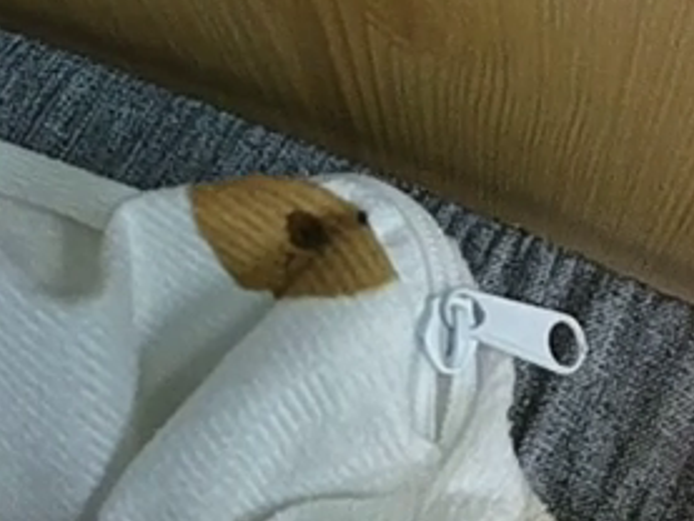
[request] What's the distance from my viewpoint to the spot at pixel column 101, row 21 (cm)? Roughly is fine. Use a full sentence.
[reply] Relative to the camera, the spot at pixel column 101, row 21 sits at a depth of 16 cm.
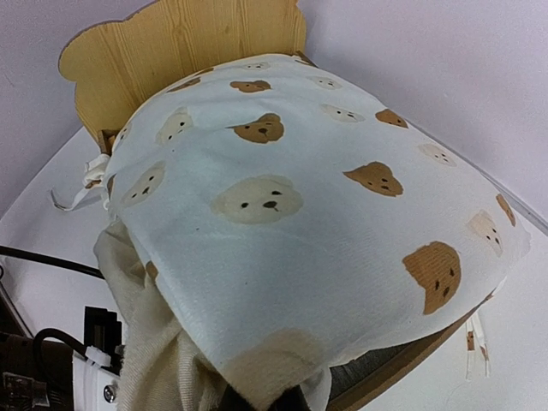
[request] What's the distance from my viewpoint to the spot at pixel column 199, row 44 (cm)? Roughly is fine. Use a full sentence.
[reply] Relative to the camera, the spot at pixel column 199, row 44 sits at a depth of 38 cm.
